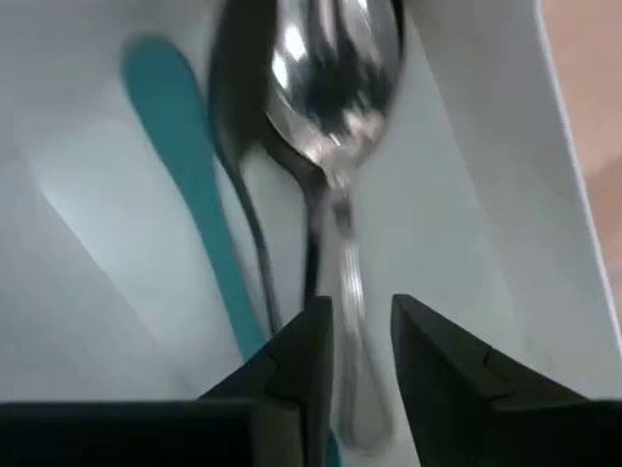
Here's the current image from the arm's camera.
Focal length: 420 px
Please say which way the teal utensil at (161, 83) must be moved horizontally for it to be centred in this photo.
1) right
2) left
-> 1)
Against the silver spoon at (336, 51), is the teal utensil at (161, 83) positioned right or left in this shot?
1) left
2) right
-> 1)
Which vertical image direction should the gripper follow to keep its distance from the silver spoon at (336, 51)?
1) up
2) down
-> 2)
